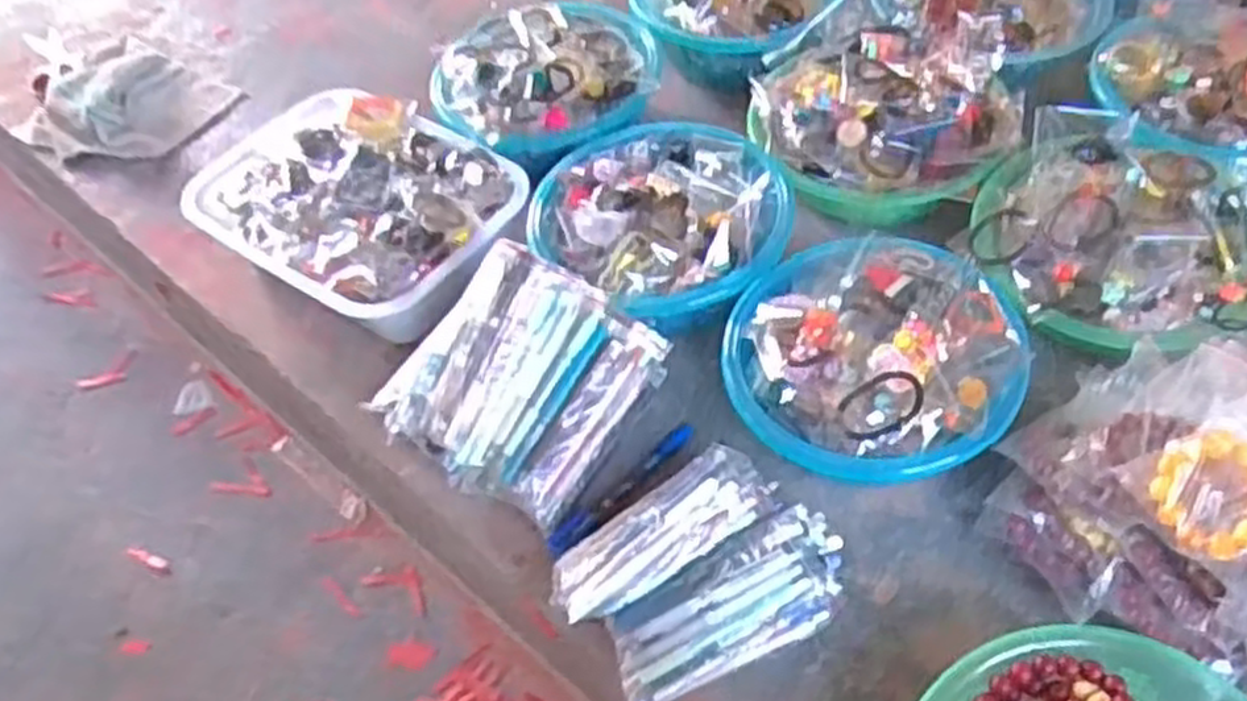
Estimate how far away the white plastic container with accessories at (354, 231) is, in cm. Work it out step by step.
Endpoints: (245, 136), (475, 271)
Real size ~ 24.4 cm
Size in pixels = sqrt((475 - 245)**2 + (271 - 136)**2) = 267 px
Focal length ~ 990 px
Distance from the camera = focal length * real size / size in pixels = 990 * 24.4 / 267 = 90.5 cm
